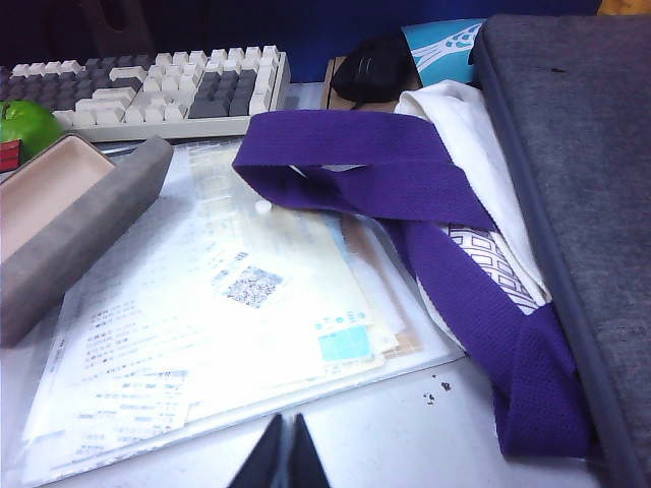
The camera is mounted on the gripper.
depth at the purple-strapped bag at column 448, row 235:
246 mm
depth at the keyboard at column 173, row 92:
477 mm
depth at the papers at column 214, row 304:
271 mm
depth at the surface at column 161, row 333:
257 mm
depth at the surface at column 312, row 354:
241 mm
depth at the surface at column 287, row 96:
558 mm
